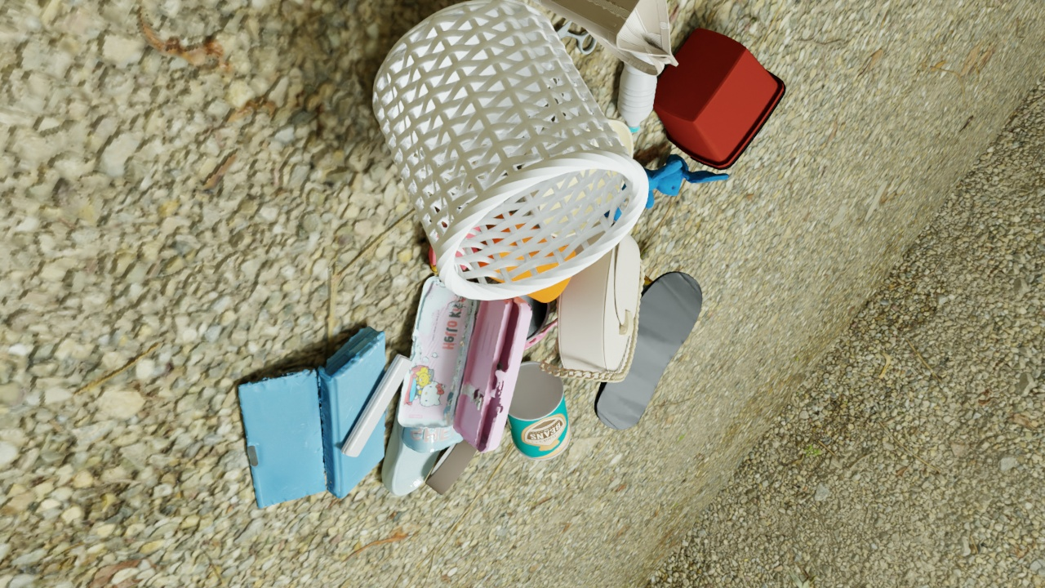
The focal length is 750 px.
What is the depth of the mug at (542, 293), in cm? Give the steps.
Edges: (515, 226), (575, 255)
Real size ≈ 7.8 cm
Size in pixels = sqrt((575 - 515)^2 + (255 - 226)^2) = 67 px
Depth = focal length * real size / size in pixels = 750 * 7.8 / 67 = 87.3 cm
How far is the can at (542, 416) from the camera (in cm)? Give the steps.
Edges: (532, 361), (542, 459)
Real size ≈ 15.4 cm
Size in pixels = sqrt((542 - 532)^2 + (459 - 361)^2) = 99 px
Depth = focal length * real size / size in pixels = 750 * 15.4 / 99 = 116.7 cm
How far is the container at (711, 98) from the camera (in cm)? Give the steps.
Edges: (748, 50), (676, 146)
Real size ≈ 16.2 cm
Size in pixels = sqrt((748 - 676)^2 + (146 - 50)^2) = 120 px
Depth = focal length * real size / size in pixels = 750 * 16.2 / 120 = 101.2 cm
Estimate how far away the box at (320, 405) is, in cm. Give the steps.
Edges: (382, 331), (259, 507)
Real size ≈ 24.8 cm
Size in pixels = sqrt((382 - 259)^2 + (507 - 331)^2) = 215 px
Depth = focal length * real size / size in pixels = 750 * 24.8 / 215 = 86.5 cm
